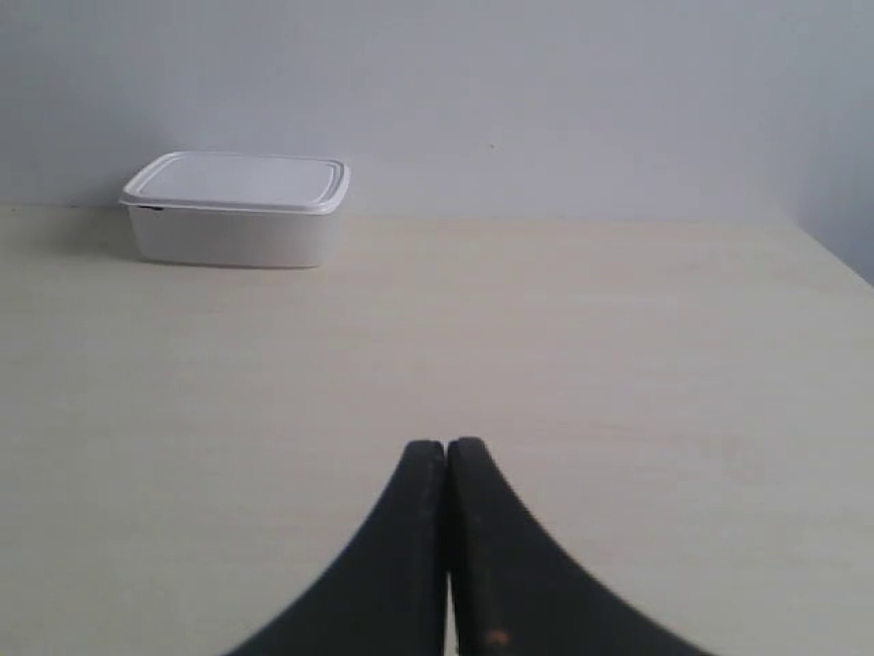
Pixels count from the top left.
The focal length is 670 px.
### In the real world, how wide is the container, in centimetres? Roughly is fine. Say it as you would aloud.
eighteen centimetres

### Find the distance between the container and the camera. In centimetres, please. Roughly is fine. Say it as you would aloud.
fifty-seven centimetres

